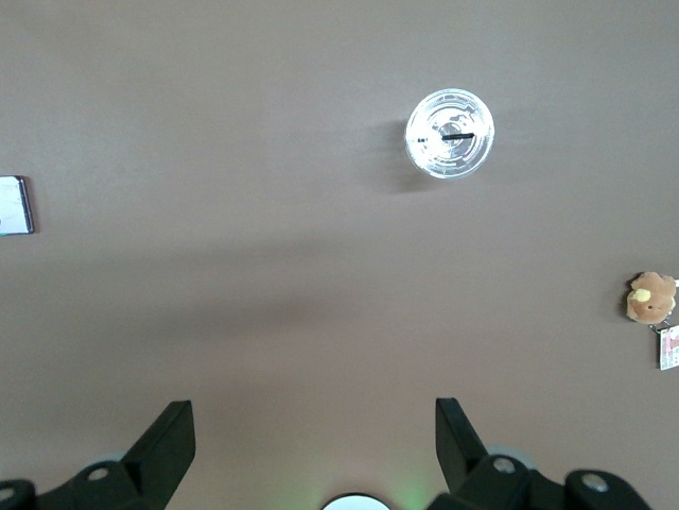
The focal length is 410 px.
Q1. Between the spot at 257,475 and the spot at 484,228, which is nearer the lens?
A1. the spot at 484,228

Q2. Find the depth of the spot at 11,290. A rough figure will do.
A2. 65 centimeters

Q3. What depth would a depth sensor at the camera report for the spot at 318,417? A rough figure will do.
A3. 68 centimeters

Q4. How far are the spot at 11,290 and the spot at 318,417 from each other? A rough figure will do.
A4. 53 centimeters

